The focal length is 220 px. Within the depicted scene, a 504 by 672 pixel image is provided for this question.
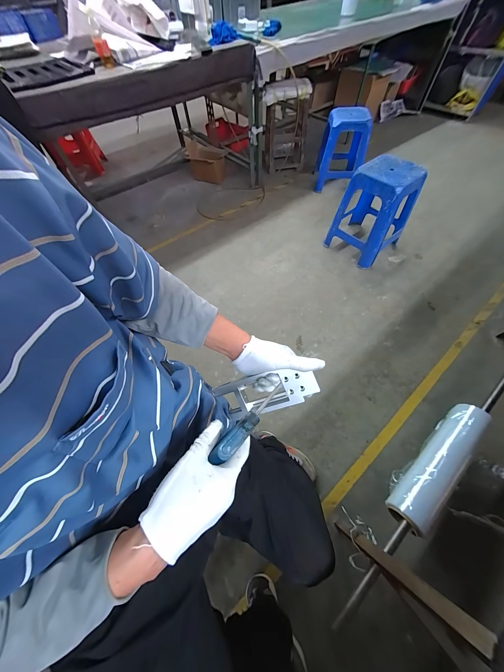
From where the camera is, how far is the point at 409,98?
5.720 ft

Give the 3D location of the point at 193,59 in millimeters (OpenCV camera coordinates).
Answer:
(-270, -1285, 1011)

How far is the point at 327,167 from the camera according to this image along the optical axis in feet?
4.864

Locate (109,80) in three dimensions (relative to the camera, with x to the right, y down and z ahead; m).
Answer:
(-0.592, -1.064, 0.904)

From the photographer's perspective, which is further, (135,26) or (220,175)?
(220,175)

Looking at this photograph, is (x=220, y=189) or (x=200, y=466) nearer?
(x=200, y=466)

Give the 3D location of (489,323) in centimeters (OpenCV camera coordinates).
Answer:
(109.1, -5.6, 100.0)

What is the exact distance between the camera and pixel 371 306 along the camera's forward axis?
3.707 feet

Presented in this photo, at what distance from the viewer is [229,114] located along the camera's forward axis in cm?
176.8

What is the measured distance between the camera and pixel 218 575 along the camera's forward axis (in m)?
0.692

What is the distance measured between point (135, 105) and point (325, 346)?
1.371 meters

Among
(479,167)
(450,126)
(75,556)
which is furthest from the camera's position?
(450,126)

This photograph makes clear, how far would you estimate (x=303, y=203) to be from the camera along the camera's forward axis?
1.567 meters

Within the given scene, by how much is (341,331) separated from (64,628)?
112.8 centimetres

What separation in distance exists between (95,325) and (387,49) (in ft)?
8.397

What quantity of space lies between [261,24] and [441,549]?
2.449 m

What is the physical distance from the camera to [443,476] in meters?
0.610

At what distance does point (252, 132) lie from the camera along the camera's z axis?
1384 mm

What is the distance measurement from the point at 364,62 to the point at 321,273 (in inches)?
69.36

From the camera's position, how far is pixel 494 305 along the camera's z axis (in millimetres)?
1041

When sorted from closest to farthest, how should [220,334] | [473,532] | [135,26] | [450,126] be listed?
[220,334], [473,532], [135,26], [450,126]

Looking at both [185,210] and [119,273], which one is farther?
[185,210]

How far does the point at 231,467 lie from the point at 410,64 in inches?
105.97
